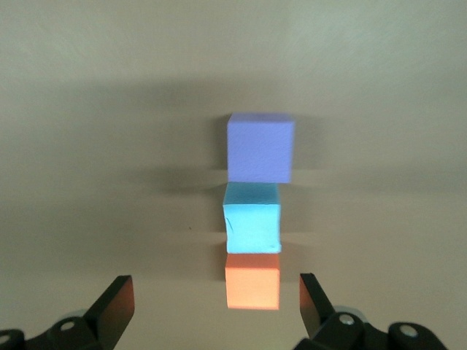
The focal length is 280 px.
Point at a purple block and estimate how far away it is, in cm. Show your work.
Pixel: (260, 138)
Endpoints: (228, 148), (292, 148)
Size in pixels = 292 - 228 = 64 px
True size ≈ 5.8 cm
Distance = focal length · true size / size in pixels = 280 · 5.8 / 64 = 25.4 cm
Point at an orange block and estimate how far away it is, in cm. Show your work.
Pixel: (252, 273)
Endpoints: (226, 281), (279, 281)
Size in pixels = 279 - 226 = 53 px
True size ≈ 6.1 cm
Distance = focal length · true size / size in pixels = 280 · 6.1 / 53 = 32.2 cm
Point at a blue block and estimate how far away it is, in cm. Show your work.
Pixel: (252, 205)
Endpoints: (225, 218), (279, 218)
Size in pixels = 279 - 225 = 54 px
True size ≈ 5.5 cm
Distance = focal length · true size / size in pixels = 280 · 5.5 / 54 = 28.5 cm
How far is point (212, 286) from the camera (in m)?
0.403
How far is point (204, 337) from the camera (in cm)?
44.5
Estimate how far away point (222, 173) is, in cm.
33.6
